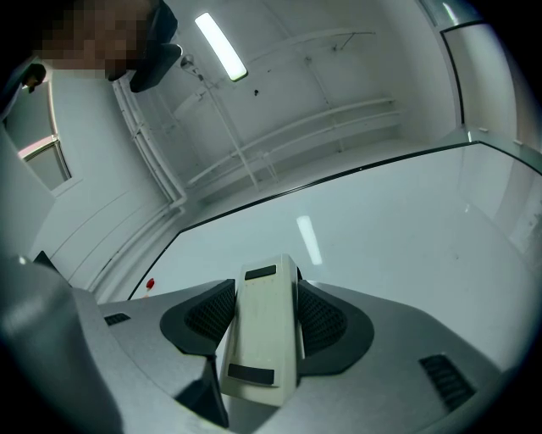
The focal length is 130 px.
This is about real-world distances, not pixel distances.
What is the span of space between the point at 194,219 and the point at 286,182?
173.9 centimetres

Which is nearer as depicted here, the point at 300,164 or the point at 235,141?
the point at 235,141

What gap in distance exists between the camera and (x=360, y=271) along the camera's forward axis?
0.317 ft

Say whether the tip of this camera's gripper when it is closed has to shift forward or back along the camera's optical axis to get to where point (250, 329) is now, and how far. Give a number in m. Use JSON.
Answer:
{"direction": "back", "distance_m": 0.038}

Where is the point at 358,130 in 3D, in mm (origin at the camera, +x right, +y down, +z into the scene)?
(1285, -1221, 1405)

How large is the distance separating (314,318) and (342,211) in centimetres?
14.8

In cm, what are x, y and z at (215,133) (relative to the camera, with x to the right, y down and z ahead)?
(-90.9, -142.4, 188.7)

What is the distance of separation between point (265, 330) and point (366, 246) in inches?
4.74

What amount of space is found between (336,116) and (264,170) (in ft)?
4.638

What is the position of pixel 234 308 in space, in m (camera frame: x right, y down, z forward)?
(-0.027, 0.073, 0.087)

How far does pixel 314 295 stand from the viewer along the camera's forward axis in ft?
0.226

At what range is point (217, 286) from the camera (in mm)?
80

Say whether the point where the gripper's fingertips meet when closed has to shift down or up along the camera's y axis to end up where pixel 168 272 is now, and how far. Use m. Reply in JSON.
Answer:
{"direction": "down", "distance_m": 0.079}

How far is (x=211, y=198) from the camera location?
2539 mm

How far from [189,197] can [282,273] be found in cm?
272.2

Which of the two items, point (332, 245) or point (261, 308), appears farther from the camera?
point (332, 245)

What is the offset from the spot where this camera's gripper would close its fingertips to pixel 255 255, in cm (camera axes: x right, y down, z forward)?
(-1.2, 0.2, 7.0)

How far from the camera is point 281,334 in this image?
0.201 feet

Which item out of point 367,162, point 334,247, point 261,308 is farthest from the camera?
point 367,162

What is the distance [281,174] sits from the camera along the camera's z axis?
6.511 ft

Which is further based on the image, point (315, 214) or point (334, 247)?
point (315, 214)

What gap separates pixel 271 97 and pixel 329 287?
7.494 ft

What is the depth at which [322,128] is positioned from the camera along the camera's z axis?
62.96 inches

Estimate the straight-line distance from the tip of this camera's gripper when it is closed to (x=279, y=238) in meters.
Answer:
0.084

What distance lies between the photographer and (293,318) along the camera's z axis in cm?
7.0

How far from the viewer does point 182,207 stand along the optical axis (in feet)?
6.081

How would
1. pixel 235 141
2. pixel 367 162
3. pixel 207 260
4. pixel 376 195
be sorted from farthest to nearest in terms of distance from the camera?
pixel 235 141, pixel 367 162, pixel 207 260, pixel 376 195
